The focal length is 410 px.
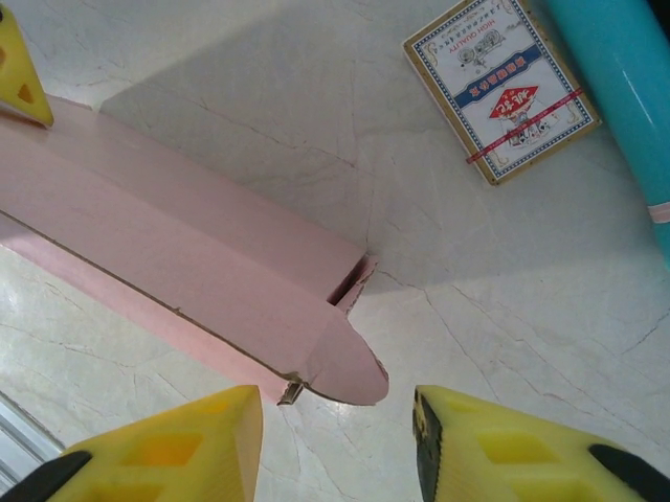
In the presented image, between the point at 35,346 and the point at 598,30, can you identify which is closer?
the point at 598,30

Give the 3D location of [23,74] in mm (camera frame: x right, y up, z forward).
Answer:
(-100, 58, 133)

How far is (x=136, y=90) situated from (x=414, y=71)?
169mm

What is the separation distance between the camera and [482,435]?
0.227 ft

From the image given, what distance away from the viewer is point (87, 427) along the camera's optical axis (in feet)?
0.94

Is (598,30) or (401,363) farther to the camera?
(401,363)

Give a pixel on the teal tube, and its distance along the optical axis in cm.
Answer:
(618, 105), 18.8 cm

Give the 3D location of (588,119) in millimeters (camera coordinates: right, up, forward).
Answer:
(125, 64, 197)

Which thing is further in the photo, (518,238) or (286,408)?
(286,408)

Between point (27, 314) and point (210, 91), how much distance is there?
0.661ft

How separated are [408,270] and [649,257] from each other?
0.13 m

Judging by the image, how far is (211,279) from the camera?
0.11 m

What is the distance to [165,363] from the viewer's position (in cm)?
27.0

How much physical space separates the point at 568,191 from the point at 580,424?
0.13m

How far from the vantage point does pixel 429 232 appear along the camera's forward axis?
23.3cm

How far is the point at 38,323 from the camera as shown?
28.4 cm

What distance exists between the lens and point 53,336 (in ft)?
0.93

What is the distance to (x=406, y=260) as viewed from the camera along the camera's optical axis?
237 mm
